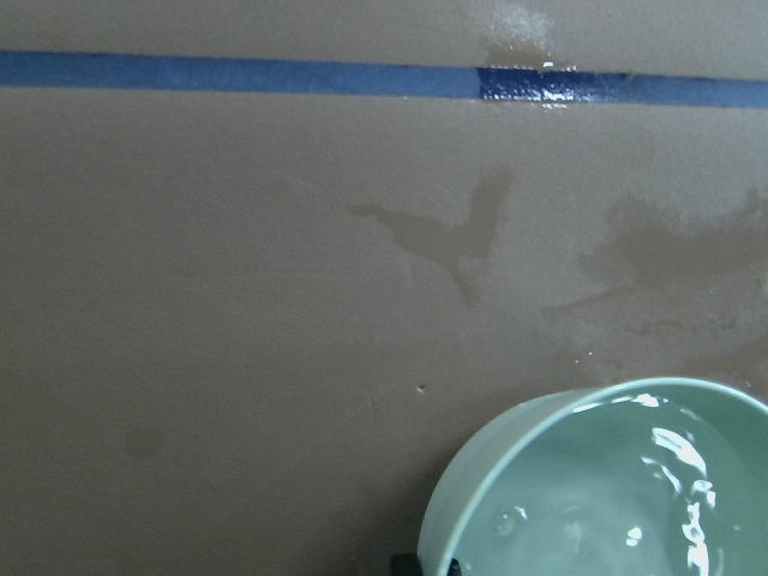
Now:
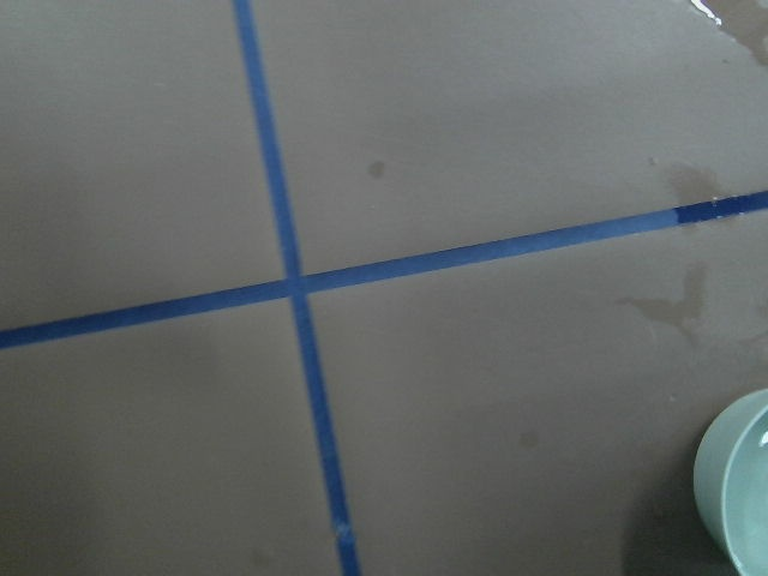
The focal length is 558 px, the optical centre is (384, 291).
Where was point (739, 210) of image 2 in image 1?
[578, 94]
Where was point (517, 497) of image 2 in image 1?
[109, 542]
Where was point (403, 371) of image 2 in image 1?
out of view
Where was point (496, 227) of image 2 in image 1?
[144, 27]
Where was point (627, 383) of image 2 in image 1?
[347, 355]
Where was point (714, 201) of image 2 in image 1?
[544, 70]
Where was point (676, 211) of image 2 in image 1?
[478, 74]
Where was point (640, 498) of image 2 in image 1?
[338, 557]
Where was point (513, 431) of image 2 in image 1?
[118, 419]
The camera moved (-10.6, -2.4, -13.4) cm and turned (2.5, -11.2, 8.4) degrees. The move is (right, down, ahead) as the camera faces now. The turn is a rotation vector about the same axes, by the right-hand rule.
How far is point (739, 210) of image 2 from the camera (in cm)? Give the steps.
In image 1: (578, 94)
Lens distortion: small
Without the rotation = (578, 94) rotated by (-2.5, 11.2, -8.4) degrees = (673, 69)
Parallax in y = 69 - 210 = -141 px
Pixels from centre = 69 - 291 = -222 px
Depth = (focal length * move down - pixels from centre * move ahead) / parallax = (558 * (-2.4) - (-222) * (-13.4)) / (-141) = (-1339.2 - 2974.8) / (-141) = -4314 / (-141) = 30.6 cm
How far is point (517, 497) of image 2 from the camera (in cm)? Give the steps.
In image 1: (109, 542)
Lens distortion: small
Without the rotation = (109, 542) rotated by (-2.5, 11.2, -8.4) degrees = (268, 582)
Parallax in x = 268 - 517 = -249 px
Pixels from centre = 268 - 384 = -116 px
Depth = (focal length * move right - pixels from centre * move ahead) / parallax = (558 * (-10.6) - (-116) * (-13.4)) / (-249) = (-5914.8 - 1554.4) / (-249) = -7469.2 / (-249) = 30.0 cm
